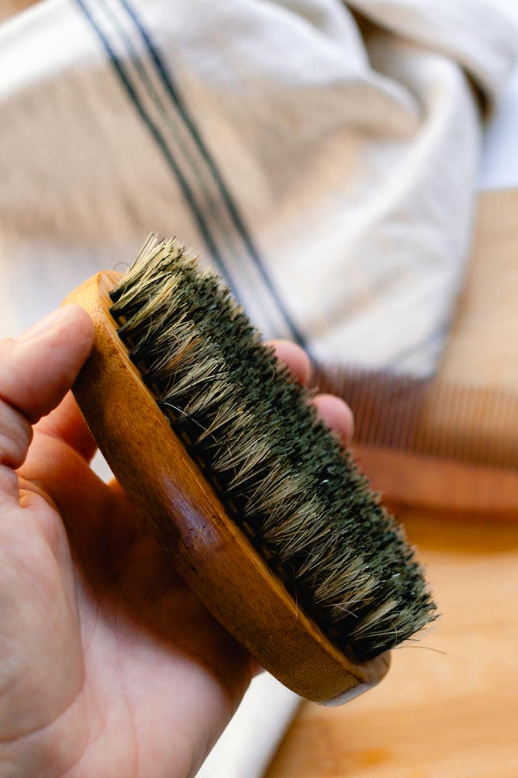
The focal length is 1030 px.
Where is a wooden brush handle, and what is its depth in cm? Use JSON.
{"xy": [202, 521], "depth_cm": 21.9}
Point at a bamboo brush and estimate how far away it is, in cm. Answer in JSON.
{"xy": [245, 478], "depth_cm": 23.0}
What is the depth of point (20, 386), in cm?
22.9
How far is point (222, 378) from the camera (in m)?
0.233
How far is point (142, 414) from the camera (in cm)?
21.9
